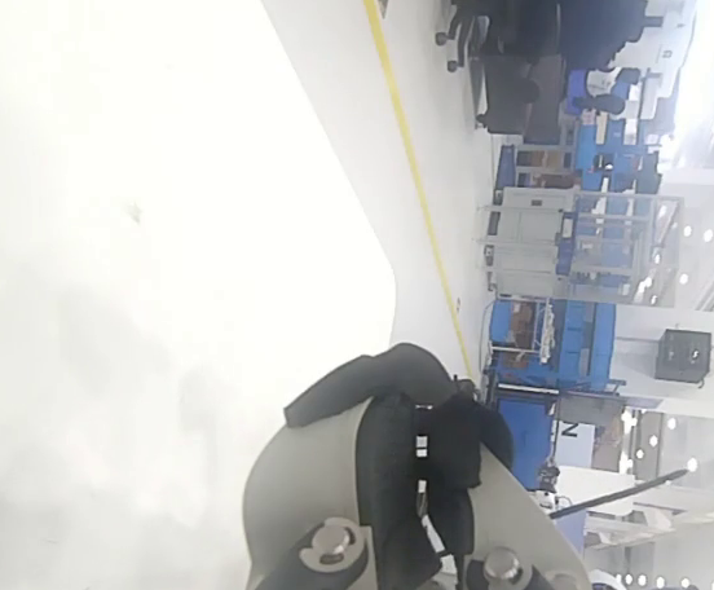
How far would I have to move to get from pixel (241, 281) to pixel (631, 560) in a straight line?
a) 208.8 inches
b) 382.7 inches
b
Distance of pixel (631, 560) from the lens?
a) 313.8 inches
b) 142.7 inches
a
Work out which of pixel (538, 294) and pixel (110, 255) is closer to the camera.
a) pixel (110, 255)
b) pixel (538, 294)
a
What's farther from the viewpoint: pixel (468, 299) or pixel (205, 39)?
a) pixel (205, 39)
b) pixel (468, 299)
b
